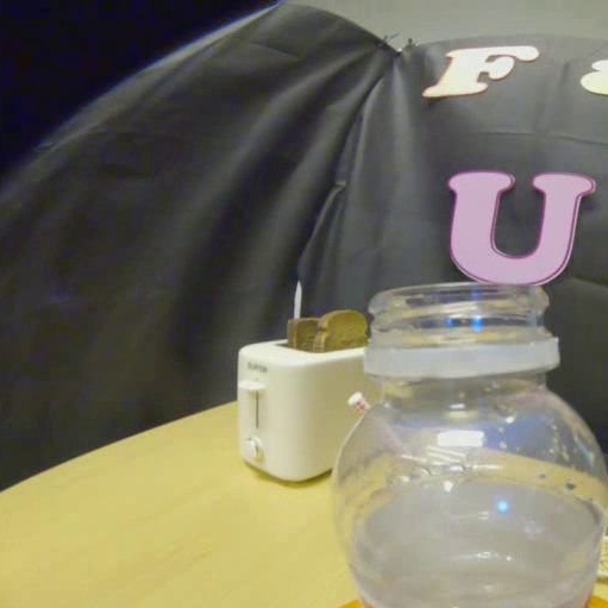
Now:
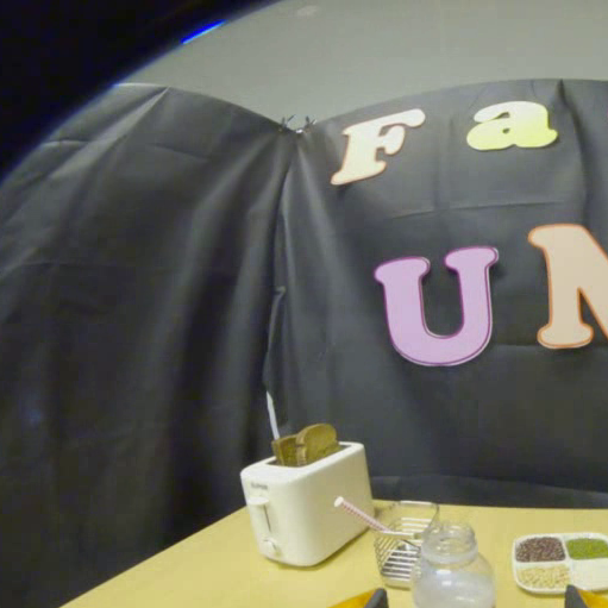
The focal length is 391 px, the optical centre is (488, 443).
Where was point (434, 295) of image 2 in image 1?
[512, 213]
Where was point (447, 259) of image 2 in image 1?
[536, 181]
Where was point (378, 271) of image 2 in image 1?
[454, 180]
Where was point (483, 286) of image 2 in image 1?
[570, 214]
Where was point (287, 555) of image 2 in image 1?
[270, 461]
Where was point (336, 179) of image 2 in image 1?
[429, 91]
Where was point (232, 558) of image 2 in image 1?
[207, 458]
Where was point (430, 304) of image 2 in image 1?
[504, 220]
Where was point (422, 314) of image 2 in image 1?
[493, 229]
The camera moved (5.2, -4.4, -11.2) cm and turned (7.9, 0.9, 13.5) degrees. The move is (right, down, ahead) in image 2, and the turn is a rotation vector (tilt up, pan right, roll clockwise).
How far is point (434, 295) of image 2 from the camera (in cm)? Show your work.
Match in image 1: (512, 213)
Lens distortion: too large to triangulate
Depth by eye ≈ 85.6 cm
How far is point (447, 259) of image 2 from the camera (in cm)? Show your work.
Match in image 1: (536, 181)
Lens distortion: too large to triangulate
Depth by eye ≈ 82.3 cm
